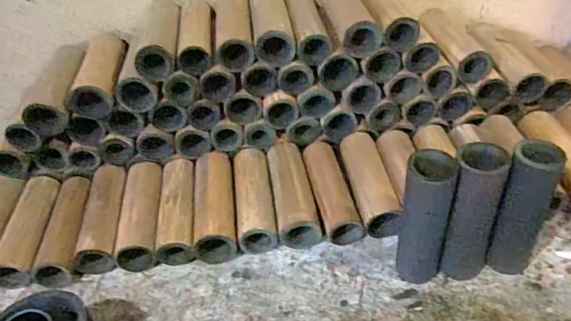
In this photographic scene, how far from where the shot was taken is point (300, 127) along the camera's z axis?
724mm

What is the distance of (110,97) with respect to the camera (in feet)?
2.23

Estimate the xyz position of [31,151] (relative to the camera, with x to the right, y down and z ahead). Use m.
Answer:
(-0.386, -0.013, 0.693)

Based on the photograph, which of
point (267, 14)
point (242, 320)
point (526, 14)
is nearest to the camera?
point (242, 320)

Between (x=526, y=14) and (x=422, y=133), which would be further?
(x=526, y=14)

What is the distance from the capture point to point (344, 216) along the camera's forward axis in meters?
0.62

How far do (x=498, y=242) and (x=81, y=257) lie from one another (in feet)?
1.74

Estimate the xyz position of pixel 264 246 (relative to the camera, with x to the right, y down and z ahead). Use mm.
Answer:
(-29, 121, 638)

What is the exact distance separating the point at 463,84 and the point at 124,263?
56.1 centimetres

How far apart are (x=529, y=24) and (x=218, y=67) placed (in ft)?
1.93

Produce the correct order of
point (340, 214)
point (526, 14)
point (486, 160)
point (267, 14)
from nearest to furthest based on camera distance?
point (486, 160), point (340, 214), point (267, 14), point (526, 14)

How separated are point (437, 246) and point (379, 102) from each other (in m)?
0.25

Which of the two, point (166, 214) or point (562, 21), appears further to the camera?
point (562, 21)

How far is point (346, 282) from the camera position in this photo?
22.98 inches

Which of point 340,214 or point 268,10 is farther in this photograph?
point 268,10

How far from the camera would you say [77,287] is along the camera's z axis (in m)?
0.61

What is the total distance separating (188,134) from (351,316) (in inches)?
14.40

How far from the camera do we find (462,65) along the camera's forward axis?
687 millimetres

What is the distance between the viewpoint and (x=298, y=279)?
592mm

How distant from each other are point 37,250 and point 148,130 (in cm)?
22.8

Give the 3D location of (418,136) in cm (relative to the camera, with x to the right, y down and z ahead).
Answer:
(20.9, -3.8, 71.8)

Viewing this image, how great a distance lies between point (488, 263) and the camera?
22.35 inches

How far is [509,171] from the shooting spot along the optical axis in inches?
19.54
